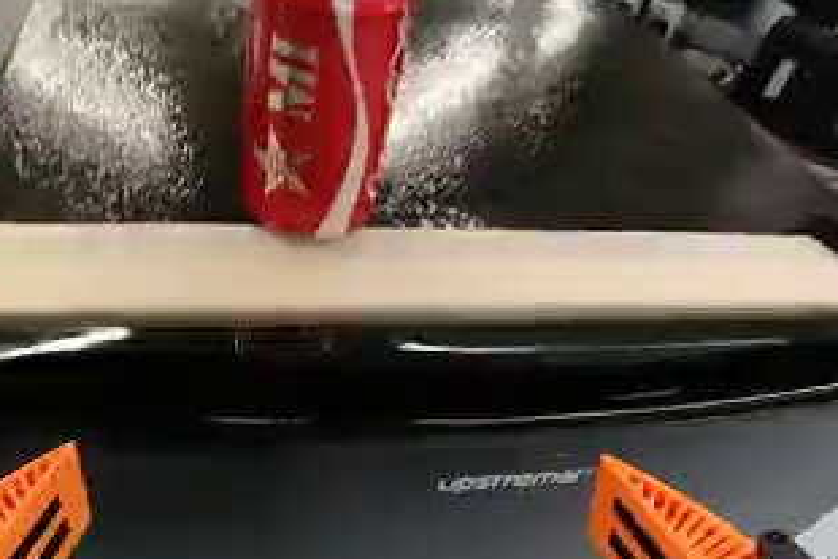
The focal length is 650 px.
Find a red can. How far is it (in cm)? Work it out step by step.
Position in the image: (328, 39)
Endpoints: (248, 72), (389, 96)
Size in the image = √((389 − 248)² + (96 − 72)²) = 143 px
Physical size ≈ 5.1 cm
Distance = focal length × physical size / size in the image = 650 × 5.1 / 143 = 23.2 cm
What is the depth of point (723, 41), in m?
2.798
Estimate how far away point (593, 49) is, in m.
0.487
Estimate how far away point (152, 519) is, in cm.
26.3
